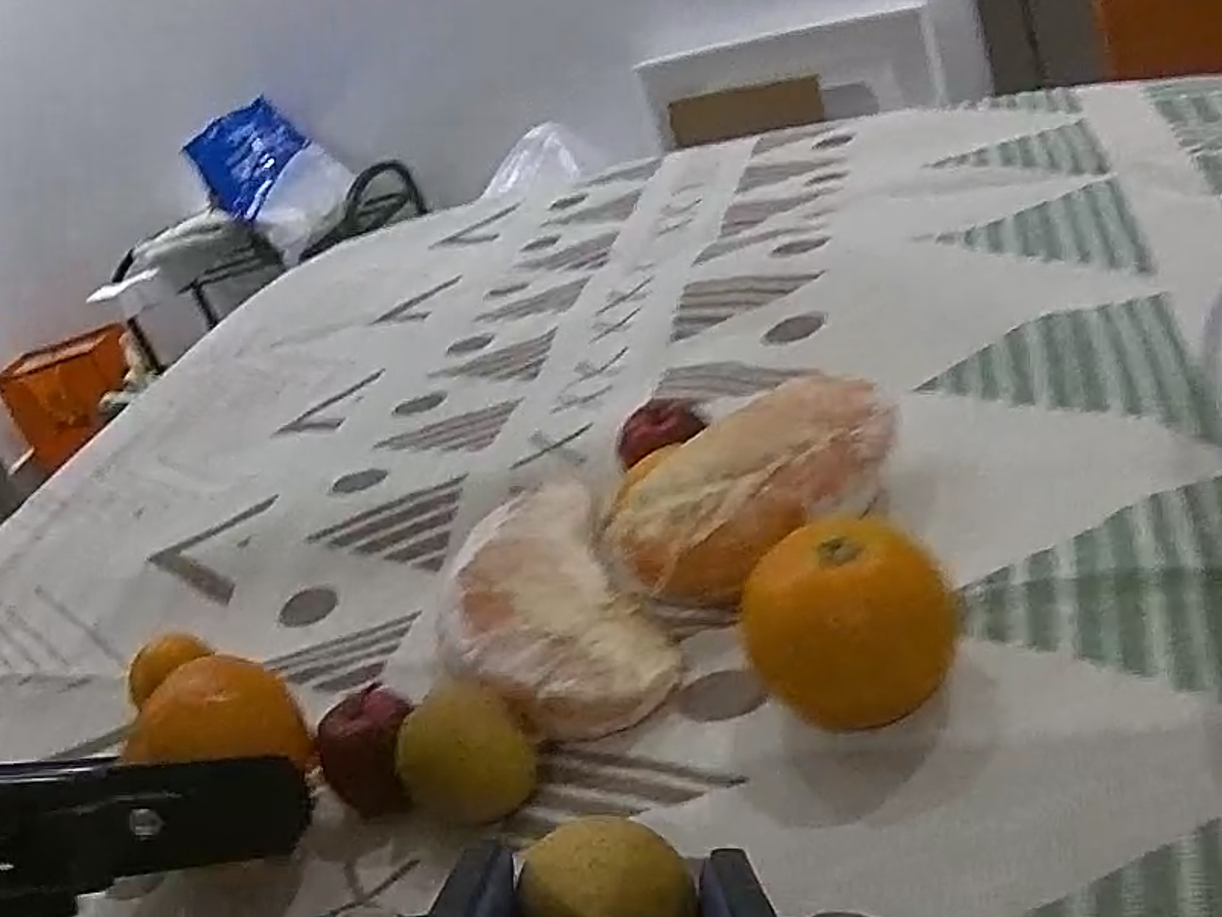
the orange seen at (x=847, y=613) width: 38 mm
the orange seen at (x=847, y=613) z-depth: 190 mm
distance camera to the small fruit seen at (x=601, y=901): 128 mm
